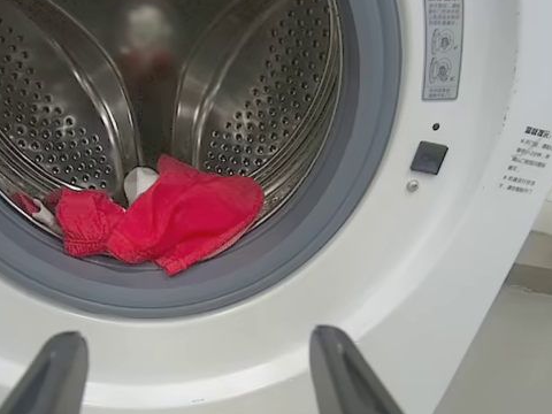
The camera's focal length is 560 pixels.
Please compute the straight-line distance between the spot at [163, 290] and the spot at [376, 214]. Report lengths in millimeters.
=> roughly 182 mm
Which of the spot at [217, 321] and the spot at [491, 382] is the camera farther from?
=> the spot at [491, 382]
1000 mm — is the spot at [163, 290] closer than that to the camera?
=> yes
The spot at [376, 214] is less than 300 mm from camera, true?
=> no
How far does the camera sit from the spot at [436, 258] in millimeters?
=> roughly 456 mm
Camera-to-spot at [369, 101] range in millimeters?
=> roughly 410 mm
